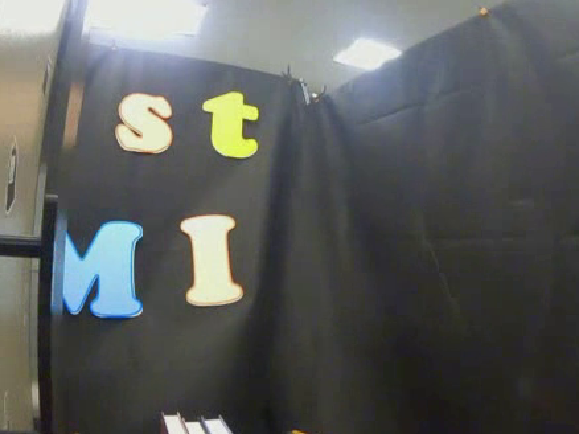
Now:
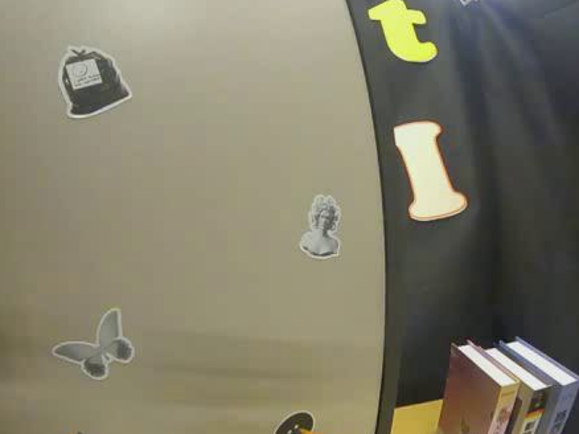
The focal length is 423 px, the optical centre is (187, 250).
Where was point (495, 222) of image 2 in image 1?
[271, 315]
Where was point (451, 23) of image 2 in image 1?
[285, 120]
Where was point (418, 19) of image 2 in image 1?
[250, 114]
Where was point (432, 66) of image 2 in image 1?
[249, 162]
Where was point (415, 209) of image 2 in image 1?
[193, 294]
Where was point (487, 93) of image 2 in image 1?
[293, 193]
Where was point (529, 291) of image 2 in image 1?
[293, 382]
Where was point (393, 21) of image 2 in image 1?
[224, 115]
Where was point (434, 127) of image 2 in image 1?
[229, 221]
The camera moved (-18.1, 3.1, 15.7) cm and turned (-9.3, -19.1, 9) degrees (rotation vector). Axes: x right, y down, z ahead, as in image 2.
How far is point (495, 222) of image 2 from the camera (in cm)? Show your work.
In image 1: (271, 315)
Lens distortion: too large to triangulate
Depth by eye ≈ 91.9 cm
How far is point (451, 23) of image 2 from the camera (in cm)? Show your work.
In image 1: (285, 120)
Lens distortion: too large to triangulate
Depth by eye ≈ 98.3 cm
